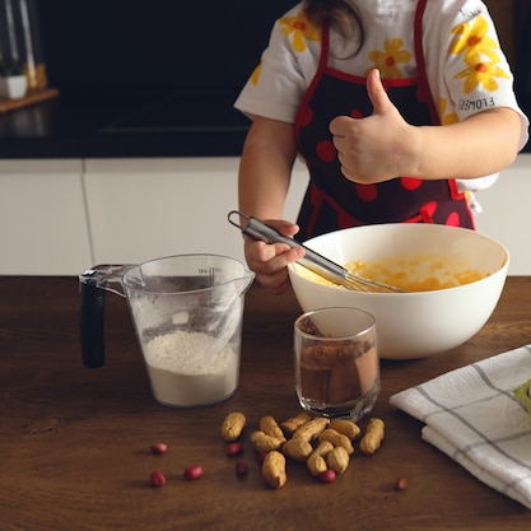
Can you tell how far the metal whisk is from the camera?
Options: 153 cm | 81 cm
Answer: 153 cm
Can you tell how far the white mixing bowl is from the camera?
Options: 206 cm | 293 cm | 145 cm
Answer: 145 cm
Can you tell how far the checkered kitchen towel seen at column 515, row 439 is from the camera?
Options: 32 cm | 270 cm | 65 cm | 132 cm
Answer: 132 cm
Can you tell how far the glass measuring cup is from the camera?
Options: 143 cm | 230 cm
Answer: 143 cm
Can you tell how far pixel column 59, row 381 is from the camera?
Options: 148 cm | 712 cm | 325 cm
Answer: 148 cm
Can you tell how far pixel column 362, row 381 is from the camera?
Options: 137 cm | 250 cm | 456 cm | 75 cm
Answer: 137 cm
